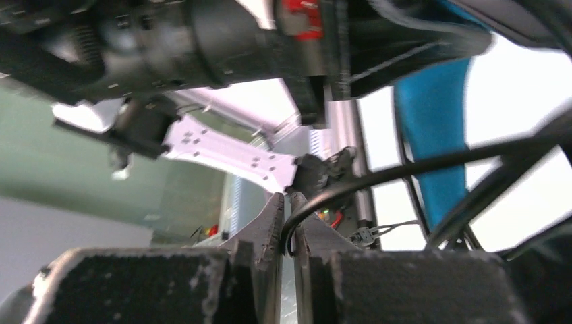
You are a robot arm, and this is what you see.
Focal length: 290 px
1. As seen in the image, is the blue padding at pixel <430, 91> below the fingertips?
No.
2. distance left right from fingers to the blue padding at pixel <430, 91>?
8.1 centimetres right.
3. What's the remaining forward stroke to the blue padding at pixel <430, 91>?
5.3 centimetres.
